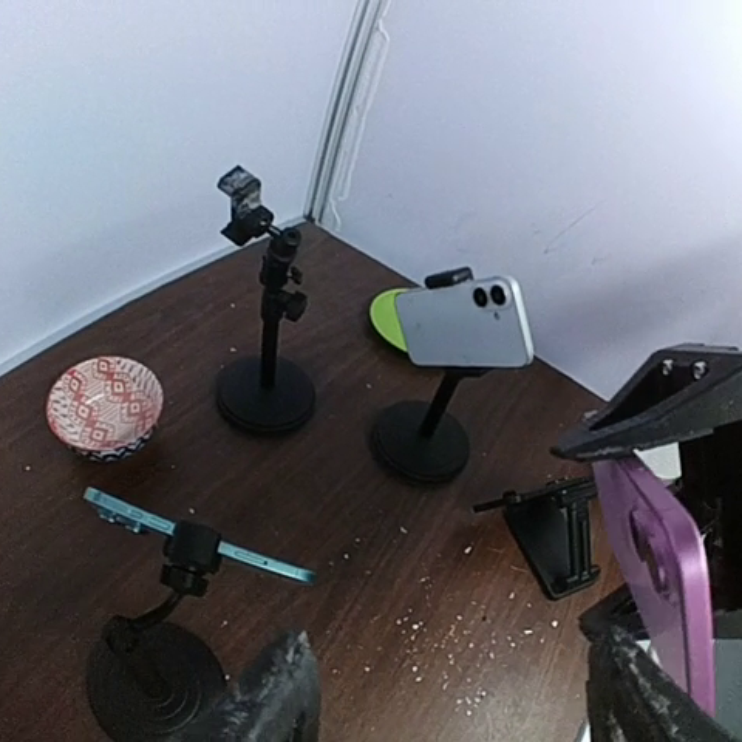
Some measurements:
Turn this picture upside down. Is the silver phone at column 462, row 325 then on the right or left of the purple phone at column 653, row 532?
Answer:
right
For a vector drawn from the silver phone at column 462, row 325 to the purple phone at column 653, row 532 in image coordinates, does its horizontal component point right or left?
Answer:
right
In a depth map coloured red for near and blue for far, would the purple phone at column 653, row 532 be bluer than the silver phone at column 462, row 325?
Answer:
no
